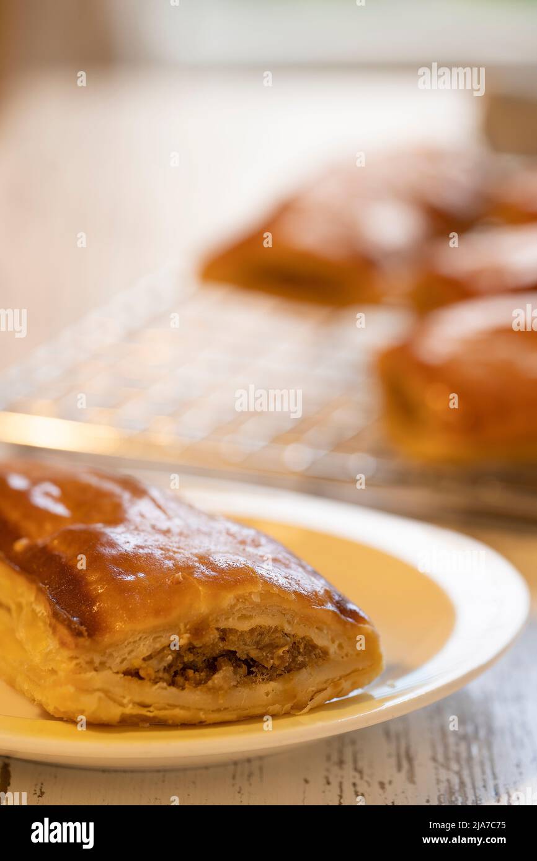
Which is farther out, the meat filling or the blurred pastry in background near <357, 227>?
The blurred pastry in background

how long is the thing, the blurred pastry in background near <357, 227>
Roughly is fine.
11 centimeters

